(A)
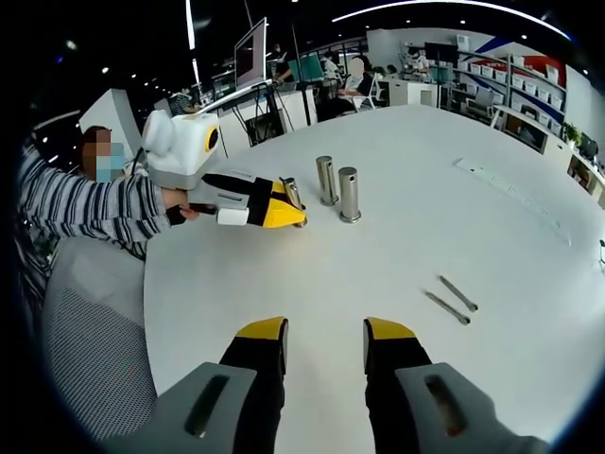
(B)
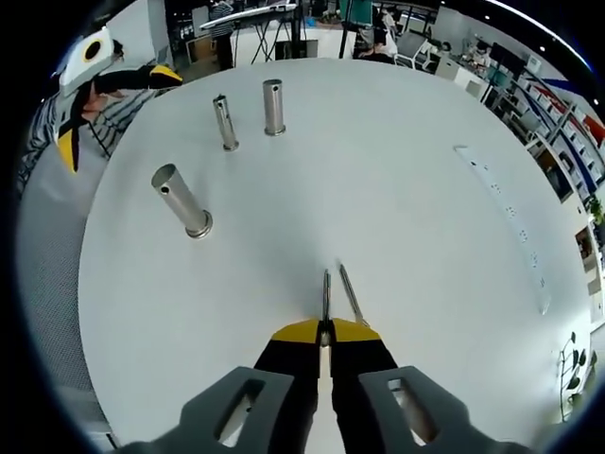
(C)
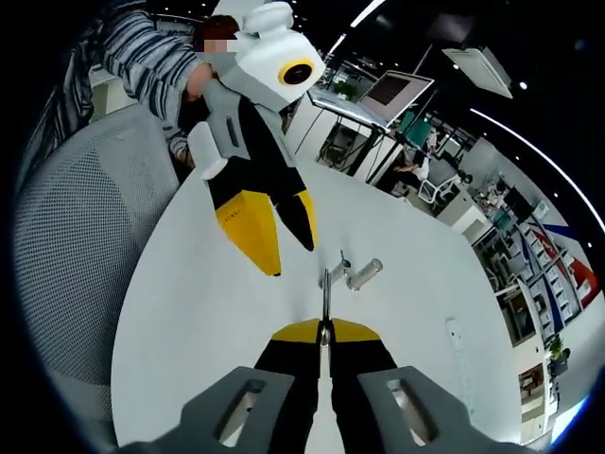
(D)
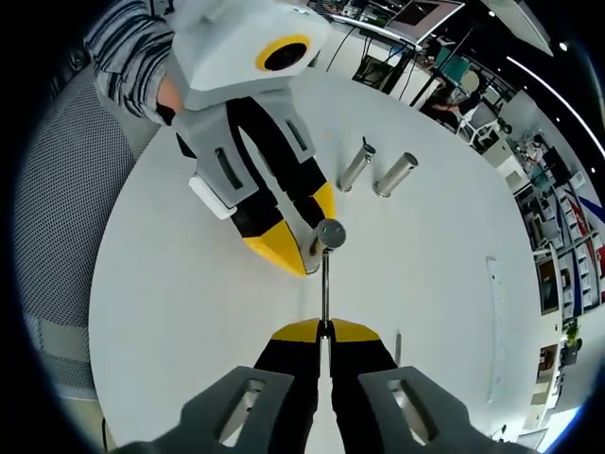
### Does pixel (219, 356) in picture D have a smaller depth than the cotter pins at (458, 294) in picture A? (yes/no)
yes

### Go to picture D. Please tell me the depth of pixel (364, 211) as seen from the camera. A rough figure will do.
approximately 22 cm

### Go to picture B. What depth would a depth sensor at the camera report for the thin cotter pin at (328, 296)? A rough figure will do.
approximately 13 cm

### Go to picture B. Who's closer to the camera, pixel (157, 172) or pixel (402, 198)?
pixel (157, 172)

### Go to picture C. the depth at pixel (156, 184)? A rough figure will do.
approximately 23 cm

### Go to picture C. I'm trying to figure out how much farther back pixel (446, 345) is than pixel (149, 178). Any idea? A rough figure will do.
approximately 8 cm

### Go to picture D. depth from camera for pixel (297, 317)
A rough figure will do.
approximately 15 cm

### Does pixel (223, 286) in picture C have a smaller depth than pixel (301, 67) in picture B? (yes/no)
yes

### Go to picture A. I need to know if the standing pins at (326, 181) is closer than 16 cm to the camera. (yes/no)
no

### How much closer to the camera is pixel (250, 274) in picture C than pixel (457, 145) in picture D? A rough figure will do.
21 cm

